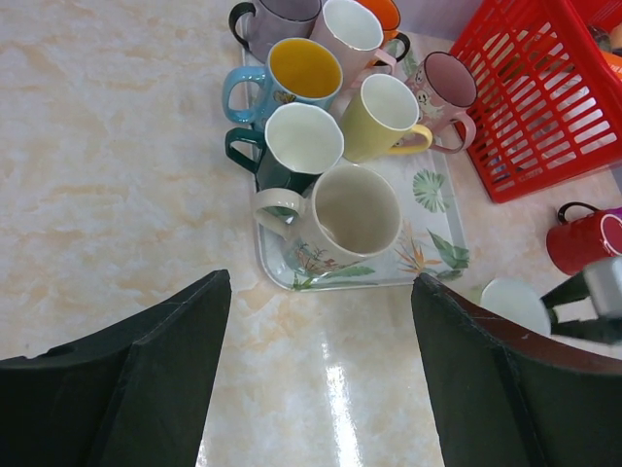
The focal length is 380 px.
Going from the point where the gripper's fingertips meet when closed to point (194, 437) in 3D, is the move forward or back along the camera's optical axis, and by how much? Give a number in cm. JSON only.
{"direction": "back", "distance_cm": 3.8}

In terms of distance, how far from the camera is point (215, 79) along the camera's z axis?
20.11 inches

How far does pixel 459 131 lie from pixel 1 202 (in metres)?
0.631

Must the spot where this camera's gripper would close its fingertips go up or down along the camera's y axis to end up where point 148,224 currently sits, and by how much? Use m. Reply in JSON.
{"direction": "up", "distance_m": 0.030}

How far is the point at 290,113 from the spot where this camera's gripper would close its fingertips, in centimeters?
28.3

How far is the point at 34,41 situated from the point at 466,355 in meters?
0.564

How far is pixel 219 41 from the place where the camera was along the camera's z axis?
1.751ft

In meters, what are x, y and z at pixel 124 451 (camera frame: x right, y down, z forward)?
(-0.038, 0.044, 0.076)

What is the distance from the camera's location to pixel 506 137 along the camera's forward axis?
0.557 meters

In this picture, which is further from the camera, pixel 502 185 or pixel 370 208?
pixel 502 185

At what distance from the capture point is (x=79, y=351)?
0.237 ft

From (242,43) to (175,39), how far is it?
0.298ft

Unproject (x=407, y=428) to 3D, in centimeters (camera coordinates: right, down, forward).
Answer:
(10.9, 23.1, 44.8)

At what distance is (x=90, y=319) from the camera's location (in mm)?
368

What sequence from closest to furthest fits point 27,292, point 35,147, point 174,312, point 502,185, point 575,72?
point 174,312 < point 27,292 < point 35,147 < point 575,72 < point 502,185

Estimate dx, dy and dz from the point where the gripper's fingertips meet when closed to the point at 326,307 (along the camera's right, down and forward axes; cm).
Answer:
(1.1, 7.0, 31.1)

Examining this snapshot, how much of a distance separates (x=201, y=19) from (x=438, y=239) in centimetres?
46.3

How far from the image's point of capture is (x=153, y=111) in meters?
0.464

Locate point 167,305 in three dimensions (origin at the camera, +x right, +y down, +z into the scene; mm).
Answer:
(-42, 20, 106)

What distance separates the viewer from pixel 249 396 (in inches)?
15.66

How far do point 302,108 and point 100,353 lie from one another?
35.7 centimetres

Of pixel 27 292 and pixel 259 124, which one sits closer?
pixel 27 292

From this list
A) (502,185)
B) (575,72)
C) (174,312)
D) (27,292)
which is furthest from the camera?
(502,185)

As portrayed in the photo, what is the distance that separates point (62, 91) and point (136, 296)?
0.833ft

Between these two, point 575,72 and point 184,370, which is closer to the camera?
point 184,370

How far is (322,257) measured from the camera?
368 mm

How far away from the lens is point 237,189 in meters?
0.470
